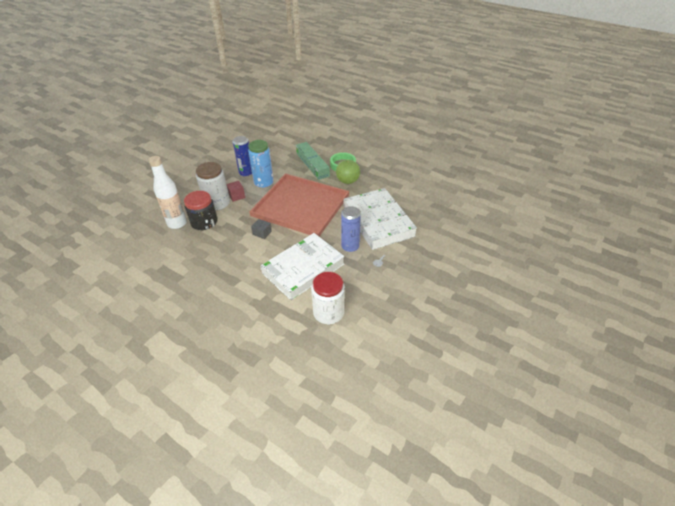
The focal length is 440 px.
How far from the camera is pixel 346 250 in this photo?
1260 mm

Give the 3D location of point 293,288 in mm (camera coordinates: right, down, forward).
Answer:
(-114, 93, 1129)

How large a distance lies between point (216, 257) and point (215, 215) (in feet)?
0.504

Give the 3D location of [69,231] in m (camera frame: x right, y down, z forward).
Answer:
(-0.819, -0.066, 1.336)

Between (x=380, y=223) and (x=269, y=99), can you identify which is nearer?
(x=380, y=223)

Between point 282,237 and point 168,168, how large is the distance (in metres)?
0.573

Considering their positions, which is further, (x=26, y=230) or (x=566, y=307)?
(x=26, y=230)

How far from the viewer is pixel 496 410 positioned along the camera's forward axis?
931mm

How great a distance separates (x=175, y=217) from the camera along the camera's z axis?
4.313 feet

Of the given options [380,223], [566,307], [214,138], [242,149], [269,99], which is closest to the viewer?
[566,307]

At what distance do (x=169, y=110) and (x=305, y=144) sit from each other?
27.52 inches

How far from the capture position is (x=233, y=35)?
2.491 meters

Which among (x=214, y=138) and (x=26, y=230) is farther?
(x=214, y=138)

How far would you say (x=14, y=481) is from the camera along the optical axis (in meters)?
0.838

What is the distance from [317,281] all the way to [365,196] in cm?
46.1

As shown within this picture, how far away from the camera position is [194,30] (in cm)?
255.2

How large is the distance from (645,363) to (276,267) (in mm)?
920

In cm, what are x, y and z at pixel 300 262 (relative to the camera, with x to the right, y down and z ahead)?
(-10.0, 2.7, 119.4)

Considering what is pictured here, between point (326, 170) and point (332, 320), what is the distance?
2.042 ft

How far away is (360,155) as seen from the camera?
1620 mm

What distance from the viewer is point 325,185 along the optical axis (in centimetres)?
146.3

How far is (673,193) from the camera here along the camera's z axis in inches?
57.09

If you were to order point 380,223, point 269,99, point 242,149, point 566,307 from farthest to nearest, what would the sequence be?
point 269,99
point 242,149
point 380,223
point 566,307
